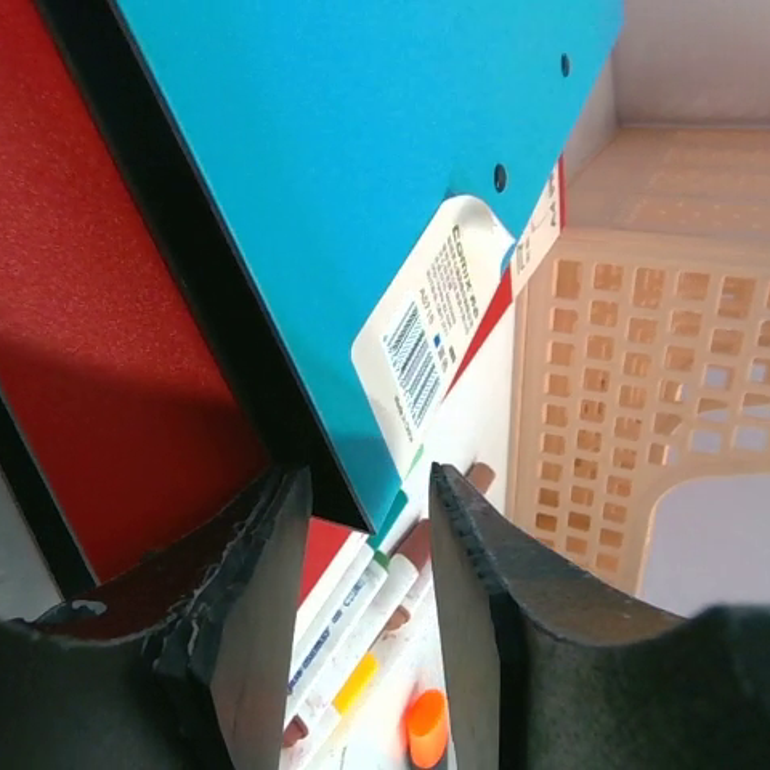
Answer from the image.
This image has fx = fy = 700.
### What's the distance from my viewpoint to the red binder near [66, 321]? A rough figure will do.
10 centimetres

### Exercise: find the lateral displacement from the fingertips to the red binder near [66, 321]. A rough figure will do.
left: 4 centimetres

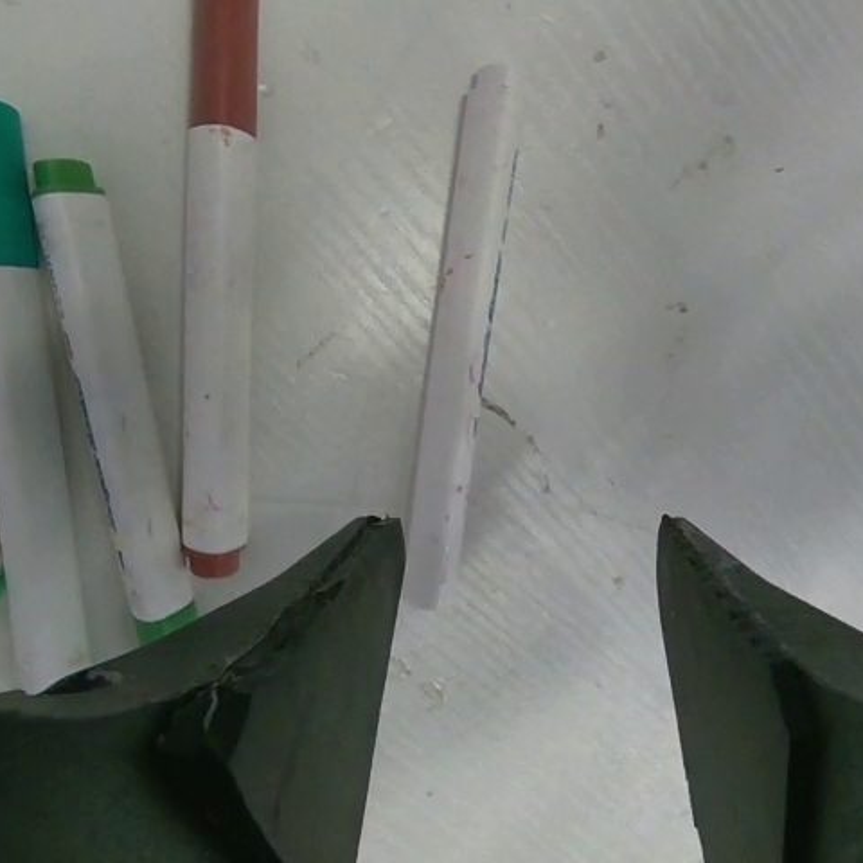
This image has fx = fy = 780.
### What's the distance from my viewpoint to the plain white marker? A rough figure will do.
18 centimetres

